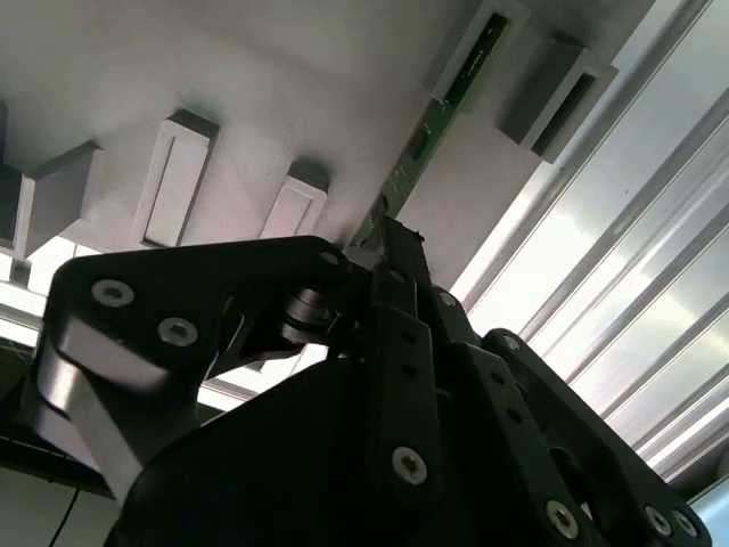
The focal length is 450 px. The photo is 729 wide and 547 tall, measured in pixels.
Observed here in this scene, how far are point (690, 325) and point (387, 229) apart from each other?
0.188 meters

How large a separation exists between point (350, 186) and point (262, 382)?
12.6cm

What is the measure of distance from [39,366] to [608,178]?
0.685 feet

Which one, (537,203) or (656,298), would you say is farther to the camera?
(656,298)

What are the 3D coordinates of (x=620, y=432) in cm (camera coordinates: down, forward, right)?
(10.1, 27.7, 16.0)

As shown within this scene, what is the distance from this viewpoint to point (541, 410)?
0.353ft

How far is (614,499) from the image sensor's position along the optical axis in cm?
8.5

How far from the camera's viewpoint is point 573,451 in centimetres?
9.9

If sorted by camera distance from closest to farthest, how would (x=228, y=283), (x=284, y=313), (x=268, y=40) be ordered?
(x=228, y=283)
(x=284, y=313)
(x=268, y=40)

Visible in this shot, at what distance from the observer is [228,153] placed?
0.580 ft

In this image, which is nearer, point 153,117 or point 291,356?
point 291,356

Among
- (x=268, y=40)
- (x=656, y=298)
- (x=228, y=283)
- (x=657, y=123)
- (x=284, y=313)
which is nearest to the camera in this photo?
(x=228, y=283)

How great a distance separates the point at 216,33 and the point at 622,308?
223 mm

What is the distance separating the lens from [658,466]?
0.295m

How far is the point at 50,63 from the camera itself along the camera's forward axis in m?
0.159

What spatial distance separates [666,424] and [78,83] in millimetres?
353

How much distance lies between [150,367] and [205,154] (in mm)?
119

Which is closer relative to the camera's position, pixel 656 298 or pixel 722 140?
pixel 722 140

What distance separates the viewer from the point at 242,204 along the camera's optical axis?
188 mm

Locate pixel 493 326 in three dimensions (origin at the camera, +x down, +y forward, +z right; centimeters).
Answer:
(2.9, 23.4, 6.8)

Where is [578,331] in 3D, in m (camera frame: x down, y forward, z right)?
(0.032, 0.237, 0.114)

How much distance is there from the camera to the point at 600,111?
18.1 cm

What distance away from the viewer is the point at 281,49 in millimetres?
159
